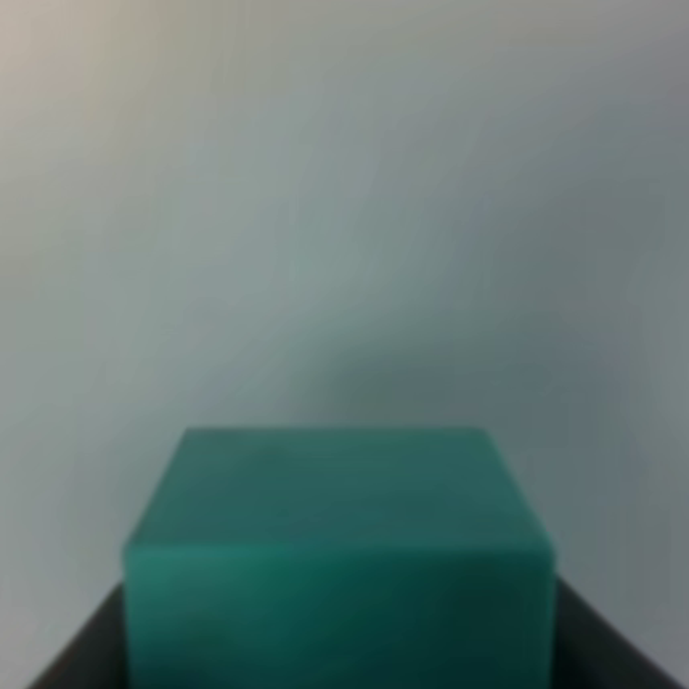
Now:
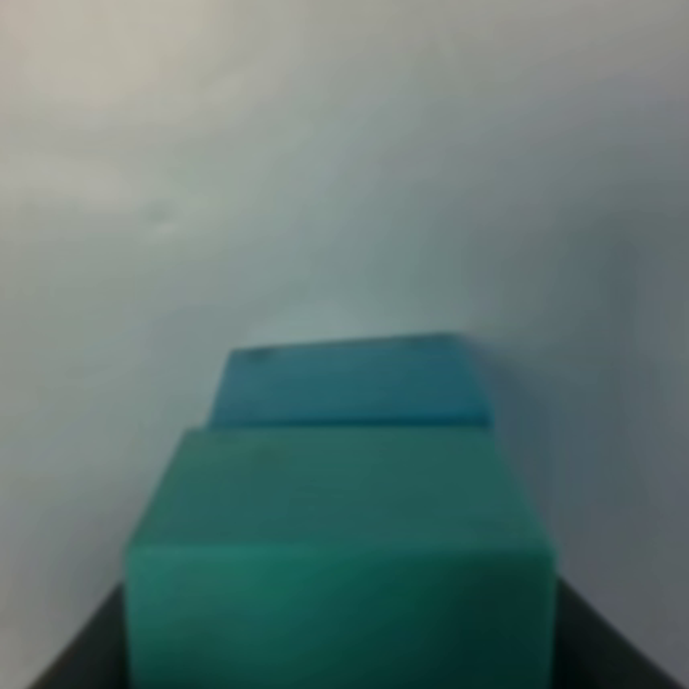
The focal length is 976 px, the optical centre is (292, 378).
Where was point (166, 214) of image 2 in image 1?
out of view
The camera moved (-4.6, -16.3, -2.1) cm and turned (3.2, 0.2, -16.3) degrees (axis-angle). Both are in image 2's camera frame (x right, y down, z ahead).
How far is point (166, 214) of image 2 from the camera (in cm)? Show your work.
In image 1: out of view, so can't triangulate
Depth by eye ≈ 17.7 cm
